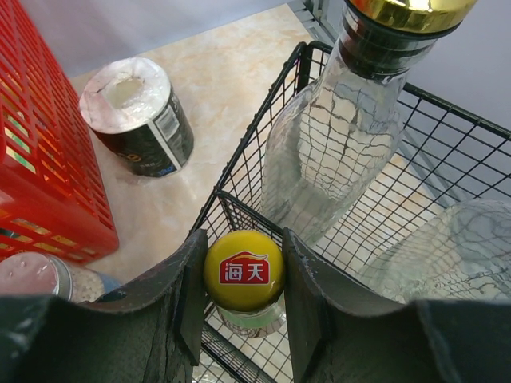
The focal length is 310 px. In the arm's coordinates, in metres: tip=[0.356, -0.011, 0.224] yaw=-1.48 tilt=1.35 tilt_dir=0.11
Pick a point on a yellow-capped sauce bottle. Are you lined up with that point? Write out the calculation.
Yellow-capped sauce bottle: pixel (243, 265)
Spot straight below the gripper: (266, 300)
Offset right in the image ≈ 0.001 m
Offset up in the image ≈ -0.020 m, ignoring height (the point only appears above the landing spot because of the viewpoint)
Image right, in the arm's axes = (cos(yaw), sin(yaw)) = (cos(-1.48), sin(-1.48)) = (0.091, -0.996)
Image up, in the arm's axes = (-sin(yaw), cos(yaw)) = (0.996, 0.091)
Move = offset right × image right + offset up × image up = 0.001 × (0.091, -0.996) + (-0.020) × (0.996, 0.091) = (-0.020, -0.003) m
Goal = tip + move = (0.356, -0.011) + (-0.020, -0.003) = (0.336, -0.014) m
Length of the move = √((-0.020)² + (-0.003)²) = 0.02022 m
Lined up (within 0.02 m)? 0.02022 ≥ 0.02, so no
